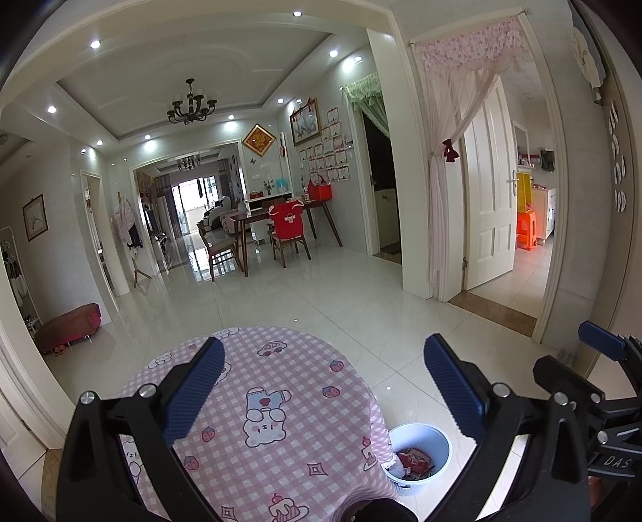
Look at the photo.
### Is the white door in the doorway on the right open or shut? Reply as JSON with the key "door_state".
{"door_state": "open"}

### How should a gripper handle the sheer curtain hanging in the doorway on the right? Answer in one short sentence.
Grip a fold of it gently and move it slowly so the thin fabric doesn't snag or tear.

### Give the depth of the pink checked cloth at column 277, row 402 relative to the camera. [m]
Looks like 0.38 metres.

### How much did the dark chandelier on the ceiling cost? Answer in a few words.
Can't tell from the photo.

